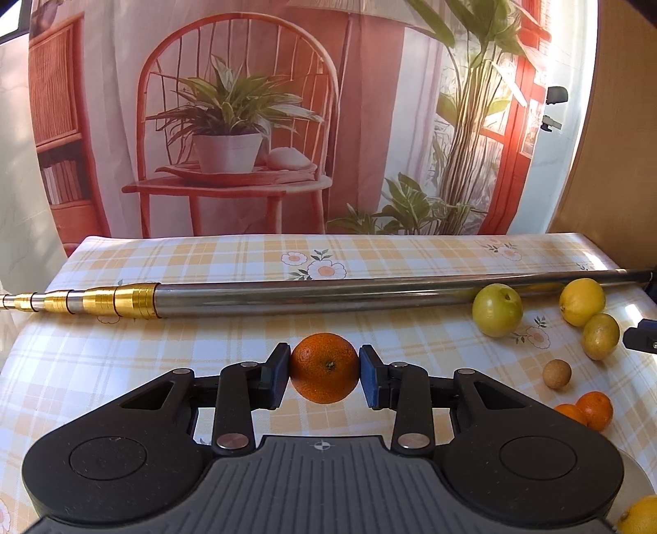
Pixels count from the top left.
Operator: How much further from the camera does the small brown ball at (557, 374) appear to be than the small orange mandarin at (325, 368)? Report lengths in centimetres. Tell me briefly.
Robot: 6.2 cm more distance.
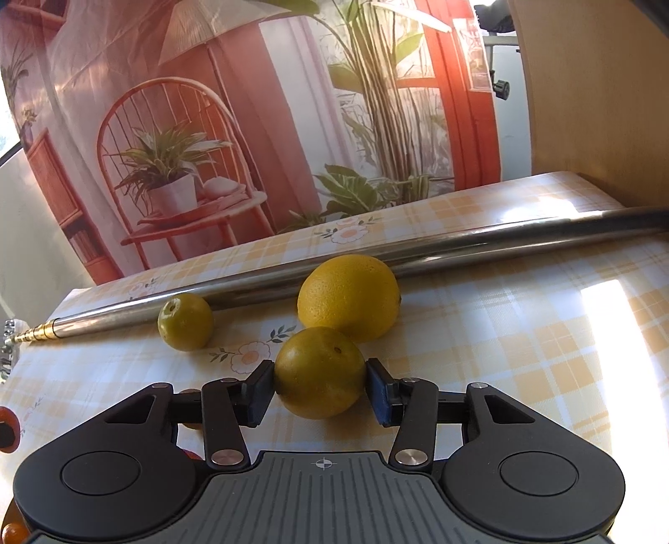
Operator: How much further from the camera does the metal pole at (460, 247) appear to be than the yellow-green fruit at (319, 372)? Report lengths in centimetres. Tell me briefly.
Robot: 8.9 cm more distance.
